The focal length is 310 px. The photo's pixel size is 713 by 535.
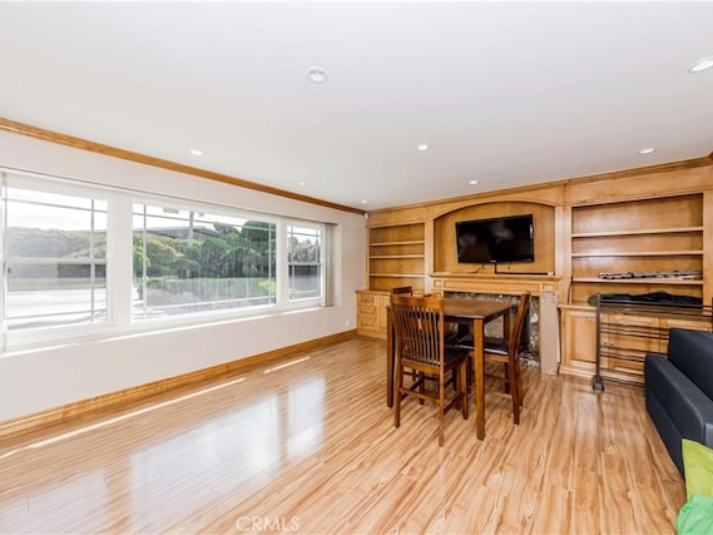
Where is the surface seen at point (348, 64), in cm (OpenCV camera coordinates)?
(-4, -107, 164)

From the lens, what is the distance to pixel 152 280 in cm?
340

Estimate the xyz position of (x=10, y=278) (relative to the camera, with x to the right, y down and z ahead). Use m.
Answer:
(-2.78, 0.09, 2.59)

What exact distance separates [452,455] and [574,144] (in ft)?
9.05

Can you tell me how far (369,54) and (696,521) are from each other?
106 inches

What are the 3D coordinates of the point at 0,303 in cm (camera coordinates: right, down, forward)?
(-275, 28, 250)

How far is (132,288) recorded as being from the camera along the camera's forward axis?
10.6ft

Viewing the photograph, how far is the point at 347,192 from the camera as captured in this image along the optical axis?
4486mm

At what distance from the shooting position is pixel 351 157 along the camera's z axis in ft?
10.0

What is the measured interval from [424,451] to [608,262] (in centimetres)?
339

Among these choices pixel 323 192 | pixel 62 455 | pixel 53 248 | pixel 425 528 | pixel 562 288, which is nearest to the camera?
pixel 425 528

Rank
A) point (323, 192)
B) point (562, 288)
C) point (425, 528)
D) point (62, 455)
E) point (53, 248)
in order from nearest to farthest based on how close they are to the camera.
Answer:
1. point (425, 528)
2. point (62, 455)
3. point (53, 248)
4. point (562, 288)
5. point (323, 192)

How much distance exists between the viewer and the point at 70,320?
9.48 ft

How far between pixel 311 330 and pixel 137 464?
2947mm

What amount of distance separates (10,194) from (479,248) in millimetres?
5003

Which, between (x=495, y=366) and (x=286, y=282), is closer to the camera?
(x=495, y=366)

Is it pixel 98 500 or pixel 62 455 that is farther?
pixel 62 455

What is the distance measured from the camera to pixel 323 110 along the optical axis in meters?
2.12

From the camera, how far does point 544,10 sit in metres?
1.27

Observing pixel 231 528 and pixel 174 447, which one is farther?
pixel 174 447

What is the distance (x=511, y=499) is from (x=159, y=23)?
2960 millimetres

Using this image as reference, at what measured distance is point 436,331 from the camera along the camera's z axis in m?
2.34

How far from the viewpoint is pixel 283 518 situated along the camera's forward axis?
5.36 ft
